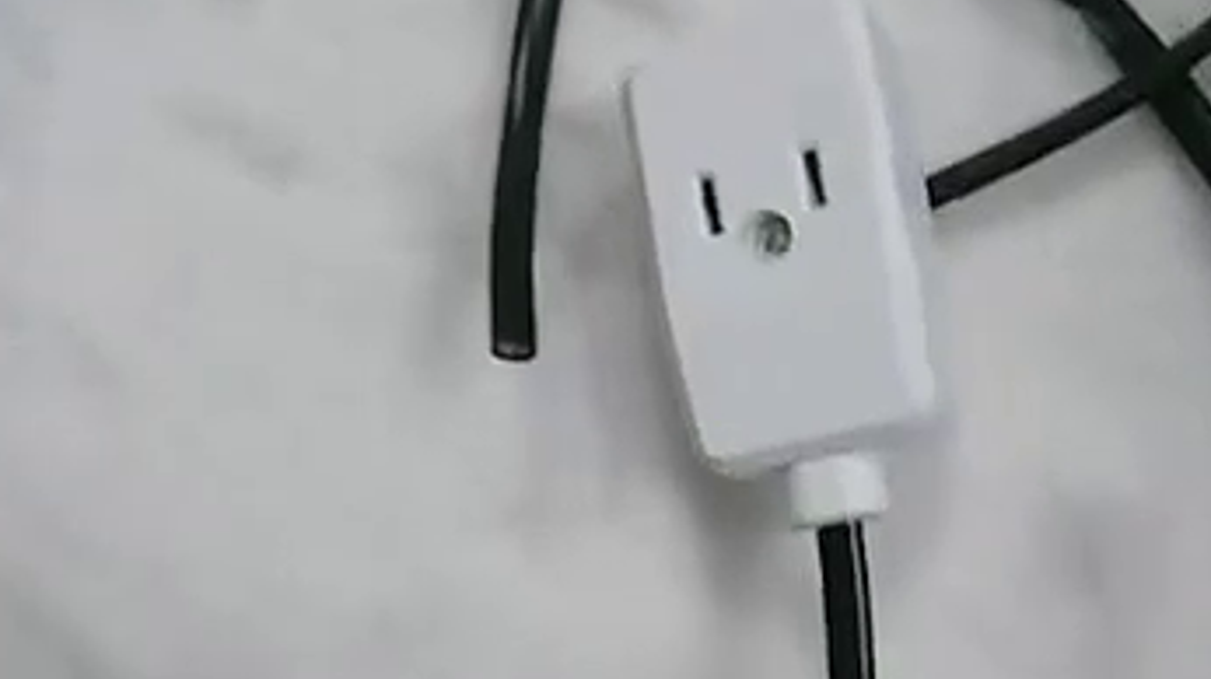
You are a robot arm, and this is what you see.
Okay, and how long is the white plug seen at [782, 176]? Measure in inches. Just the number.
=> 2.2
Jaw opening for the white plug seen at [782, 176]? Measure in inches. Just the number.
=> 1.2
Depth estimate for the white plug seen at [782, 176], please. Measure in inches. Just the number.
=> 6.9
